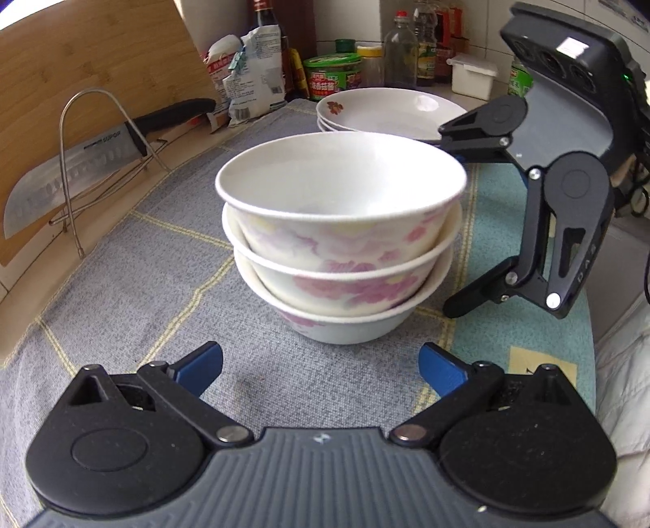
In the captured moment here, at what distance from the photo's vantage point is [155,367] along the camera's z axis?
0.09m

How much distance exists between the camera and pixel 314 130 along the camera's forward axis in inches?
14.85

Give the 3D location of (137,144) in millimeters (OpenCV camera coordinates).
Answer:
(-204, -142, 268)

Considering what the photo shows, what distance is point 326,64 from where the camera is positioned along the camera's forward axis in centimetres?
40.9

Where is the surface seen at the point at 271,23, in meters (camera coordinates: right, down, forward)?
(-0.085, -0.421, 0.377)

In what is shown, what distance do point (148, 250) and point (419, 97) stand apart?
36.8cm

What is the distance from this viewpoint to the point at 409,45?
1.422 feet

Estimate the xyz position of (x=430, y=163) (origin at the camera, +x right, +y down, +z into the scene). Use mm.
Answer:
(56, -55, 140)

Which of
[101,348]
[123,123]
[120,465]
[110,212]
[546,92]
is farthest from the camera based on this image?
[110,212]

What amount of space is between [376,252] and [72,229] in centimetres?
30.6

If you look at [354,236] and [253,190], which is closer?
[354,236]

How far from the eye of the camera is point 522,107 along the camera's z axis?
0.484ft

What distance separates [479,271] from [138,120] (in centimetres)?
36.0

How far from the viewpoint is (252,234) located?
0.345 feet

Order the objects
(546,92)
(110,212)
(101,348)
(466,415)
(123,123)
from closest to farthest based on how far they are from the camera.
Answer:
(466,415) < (546,92) < (101,348) < (123,123) < (110,212)

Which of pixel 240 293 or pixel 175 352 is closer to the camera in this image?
pixel 175 352

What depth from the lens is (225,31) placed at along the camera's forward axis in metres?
0.41

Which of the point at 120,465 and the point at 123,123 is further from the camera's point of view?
the point at 123,123

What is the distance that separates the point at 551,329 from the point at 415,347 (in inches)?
3.91

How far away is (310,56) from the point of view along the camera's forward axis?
1.614ft

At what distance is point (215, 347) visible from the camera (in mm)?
131

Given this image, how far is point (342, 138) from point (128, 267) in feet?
0.66

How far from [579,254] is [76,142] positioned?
40.4 centimetres
